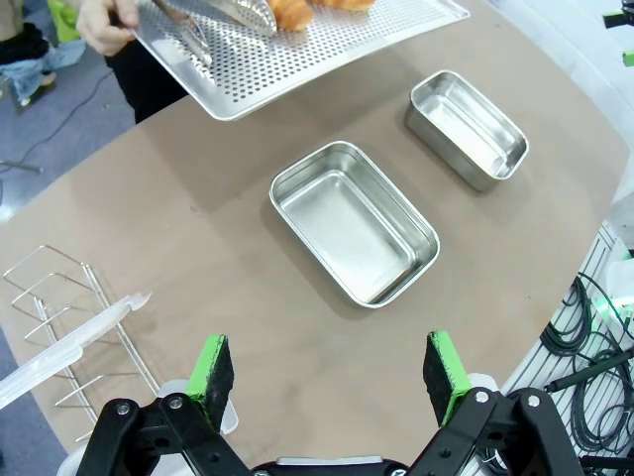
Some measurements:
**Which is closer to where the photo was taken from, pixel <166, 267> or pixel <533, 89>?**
pixel <166, 267>

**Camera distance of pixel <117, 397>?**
around 0.336 m

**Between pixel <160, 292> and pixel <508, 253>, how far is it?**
around 0.461 m

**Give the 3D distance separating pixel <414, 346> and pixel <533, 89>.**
around 0.582 m

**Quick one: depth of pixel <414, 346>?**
around 0.401 m

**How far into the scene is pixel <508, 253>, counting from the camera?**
around 0.461 m

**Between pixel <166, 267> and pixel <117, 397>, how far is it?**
around 0.166 m

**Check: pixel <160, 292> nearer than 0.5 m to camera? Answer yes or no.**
yes

